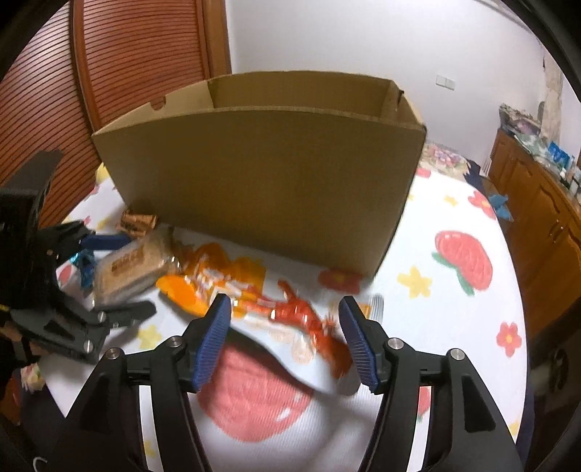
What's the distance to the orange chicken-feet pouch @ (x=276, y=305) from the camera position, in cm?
15.0 centimeters
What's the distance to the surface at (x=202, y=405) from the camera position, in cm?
10.7 centimeters
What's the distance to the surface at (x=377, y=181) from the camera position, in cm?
10.2 centimeters
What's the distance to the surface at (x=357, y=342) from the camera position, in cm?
8.6 centimeters
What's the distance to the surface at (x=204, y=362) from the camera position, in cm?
7.2 centimeters
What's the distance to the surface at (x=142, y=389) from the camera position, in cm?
10.9 centimeters
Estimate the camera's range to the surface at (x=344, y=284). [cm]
16.4 centimeters
